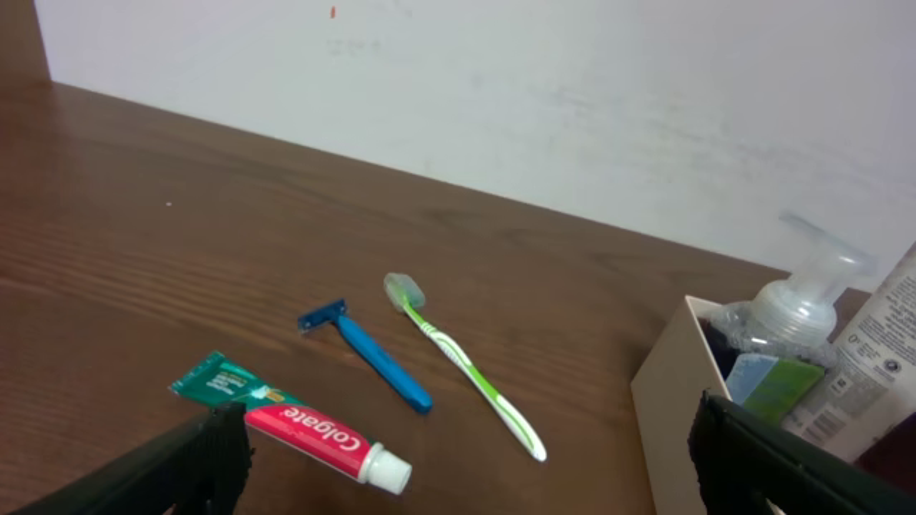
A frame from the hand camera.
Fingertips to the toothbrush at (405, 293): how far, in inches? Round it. 11 in
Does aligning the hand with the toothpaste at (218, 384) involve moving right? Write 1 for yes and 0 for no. 0
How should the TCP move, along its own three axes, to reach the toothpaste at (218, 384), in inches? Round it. Left 6 in; down 4 in; forward 5 in
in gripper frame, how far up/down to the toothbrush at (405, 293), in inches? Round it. Down 5 in
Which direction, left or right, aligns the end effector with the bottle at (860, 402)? Right
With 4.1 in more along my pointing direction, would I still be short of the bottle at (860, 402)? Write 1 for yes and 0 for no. 1
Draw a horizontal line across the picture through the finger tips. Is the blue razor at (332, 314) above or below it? Above
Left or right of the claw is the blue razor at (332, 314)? Left
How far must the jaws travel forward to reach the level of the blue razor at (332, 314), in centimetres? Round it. 22 cm
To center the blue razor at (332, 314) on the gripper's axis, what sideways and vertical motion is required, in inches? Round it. Left 4 in; down 5 in
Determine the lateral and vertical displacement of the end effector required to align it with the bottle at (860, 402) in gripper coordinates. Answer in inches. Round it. Right 10 in; down 5 in
